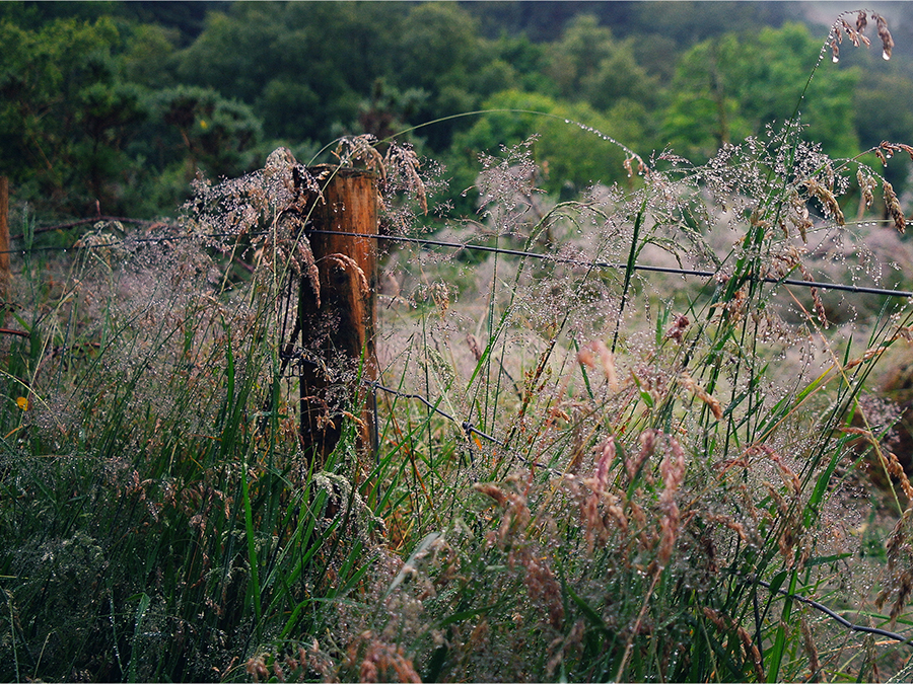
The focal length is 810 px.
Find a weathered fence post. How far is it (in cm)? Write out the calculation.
Pixel: (341, 314)
Opposite edges: (321, 465), (348, 170)
Apparent size = sqrt((348 - 321)**2 + (465 - 170)**2) = 296 px
True size ~ 85.0 cm
Depth = focal length * true size / apparent size = 810 * 85.0 / 296 = 232.6 cm
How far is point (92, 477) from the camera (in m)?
2.157
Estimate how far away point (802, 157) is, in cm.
179.3
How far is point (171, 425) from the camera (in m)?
2.181
